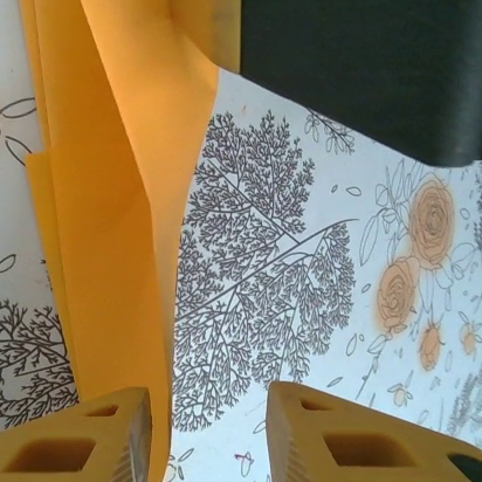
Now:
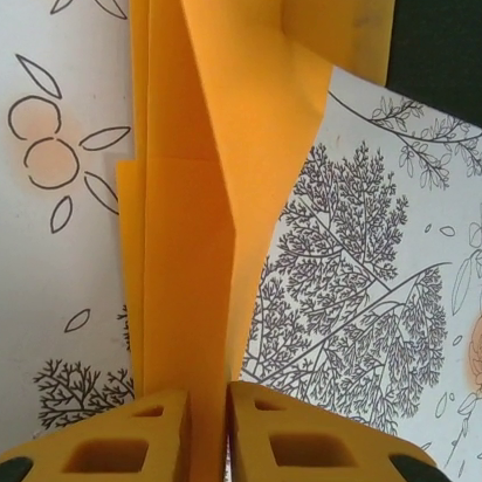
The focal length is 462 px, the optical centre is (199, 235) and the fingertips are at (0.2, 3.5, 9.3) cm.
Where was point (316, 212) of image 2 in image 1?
[225, 173]
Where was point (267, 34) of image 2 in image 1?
[158, 23]
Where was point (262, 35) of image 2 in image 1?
[154, 24]
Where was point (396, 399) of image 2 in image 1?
[307, 338]
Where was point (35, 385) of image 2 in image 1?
out of view
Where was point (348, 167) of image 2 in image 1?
[254, 133]
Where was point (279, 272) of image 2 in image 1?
[190, 225]
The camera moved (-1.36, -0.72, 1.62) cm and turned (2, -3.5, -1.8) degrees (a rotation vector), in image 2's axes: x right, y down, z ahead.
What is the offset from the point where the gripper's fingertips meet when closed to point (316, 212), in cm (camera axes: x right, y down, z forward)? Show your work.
Same point in image 1: (225, 173)
Lens distortion: small
Corrected for the turn = (225, 173) rotated by (-2, 3.5, 1.8) degrees = (255, 190)
Shift in x = 255 - 316 = -61 px
Pixels from centre = 255 - 199 = 56 px
Depth = (focal length * move right - pixels from centre * move ahead) / shift = (462 * (-1.36) - 56 * 1.62) / (-61) = (-628.32 - 90.72) / (-61) = -719.04 / (-61) = 11.8 cm
Right of the camera = (x - centre x) * depth / focal length = (316 - 199) * 11.8 / 462 = 3.0 cm
Down from the camera = (y - centre y) * depth / focal length = (212 - 235) * 11.8 / 462 = -0.6 cm
Offset = (right, down, depth) - fingertips = (3.0, -0.6, 11.8) - (0.2, 3.5, 9.3) = (2.8, -4.1, 2.5) cm
If I closed now, would that point be between the fingertips? no
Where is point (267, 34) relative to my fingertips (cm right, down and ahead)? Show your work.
Same point in image 1: (158, 23)
Lens distortion: small
Corrected for the turn = (158, 23) rotated by (-2, 3.5, 1.8) degrees = (193, 42)
Shift in x = 193 - 267 = -74 px
Pixels from centre = 193 - 199 = -6 px
Depth = (focal length * move right - pixels from centre * move ahead) / shift = (462 * (-1.36) - (-6) * 1.62) / (-74) = (-628.32 - (-9.72)) / (-74) = -618.6 / (-74) = 8.4 cm
Right of the camera = (x - centre x) * depth / focal length = (267 - 199) * 8.4 / 462 = 1.2 cm
Down from the camera = (y - centre y) * depth / focal length = (34 - 235) * 8.4 / 462 = -3.7 cm
Offset = (right, down, depth) - fingertips = (1.2, -3.7, 8.4) - (0.2, 3.5, 9.3) = (1.0, -7.2, -0.9) cm
If I closed now, would that point be between the fingertips? no
